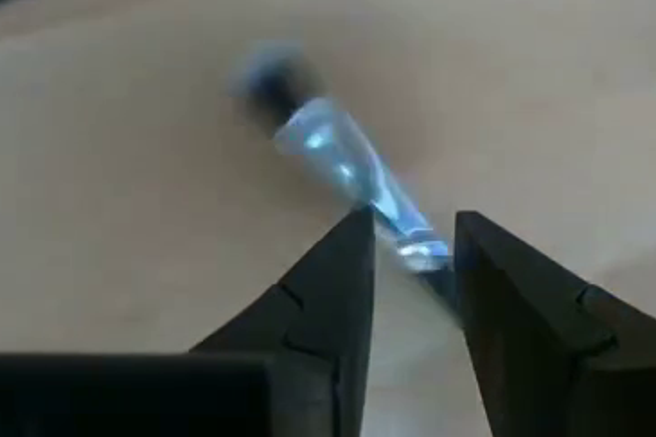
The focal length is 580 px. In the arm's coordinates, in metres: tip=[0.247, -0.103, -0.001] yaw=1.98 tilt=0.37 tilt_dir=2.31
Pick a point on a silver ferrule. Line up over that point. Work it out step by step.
Silver ferrule: at (319, 135)
Where the gripper would land: (387, 212)
Offset right in the picture ≈ -0.015 m
Offset up in the picture ≈ 0.018 m
Picture right, in the arm's axes = (cos(yaw), sin(yaw)) = (cos(1.98), sin(1.98)) = (-0.398, 0.917)
Picture up, in the arm's axes = (-sin(yaw), cos(yaw)) = (-0.917, -0.398)
Move = offset right × picture right + offset up × picture up = -0.015 × (-0.398, 0.917) + 0.018 × (-0.917, -0.398) = (-0.011, -0.021) m
New position = tip + move = (0.247, -0.103) + (-0.011, -0.021) = (0.236, -0.124) m
Length of the move = √((-0.011)² + (-0.021)²) = 0.024 m
Lined up before the move (within 0.02 m)? 0.024 ≥ 0.02, so no
